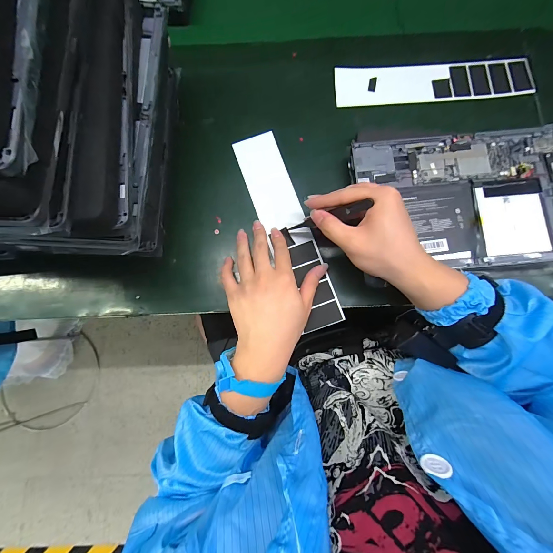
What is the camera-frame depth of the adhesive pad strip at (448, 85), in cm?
37.2
